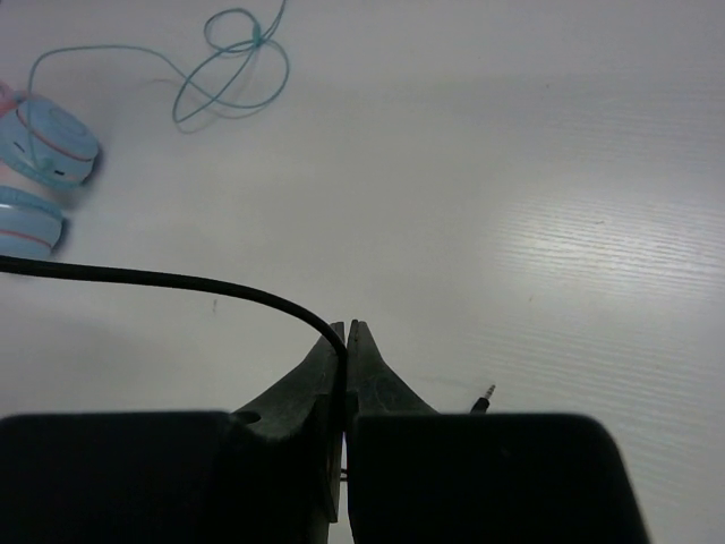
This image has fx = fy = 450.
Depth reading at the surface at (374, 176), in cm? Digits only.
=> 34.8
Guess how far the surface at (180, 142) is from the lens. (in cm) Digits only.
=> 41.7
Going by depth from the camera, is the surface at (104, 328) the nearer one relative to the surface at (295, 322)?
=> no
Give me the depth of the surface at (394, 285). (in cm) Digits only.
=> 32.6
